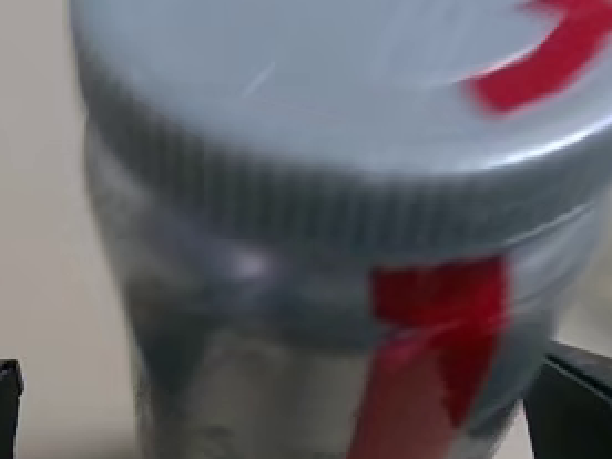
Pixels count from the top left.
Q1. I'm trying to tell which is farther from the camera, the spot at [38, 271] or the spot at [231, 147].
A1. The spot at [38, 271].

Q2. Could you estimate how much farther the spot at [120, 369] is from the camera than the spot at [269, 87]? Report lengths in inches. Roughly is fine.
A2. 5in.

Q3. Compared with the spot at [41, 271], is the spot at [58, 442] farther from the camera? Answer yes or no.
A3. No.

Q4. the camera and the spot at [34, 267] less than 4in apart? Answer yes or no.
A4. No.

Q5. distance from the spot at [58, 442] to the spot at [34, 267]? Report lengths in inches. Roughly is fine.
A5. 2in.

Q6. How far from the spot at [38, 271] is the spot at [269, 87]? Report lengths in inches. Roughly is fine.
A6. 6in.

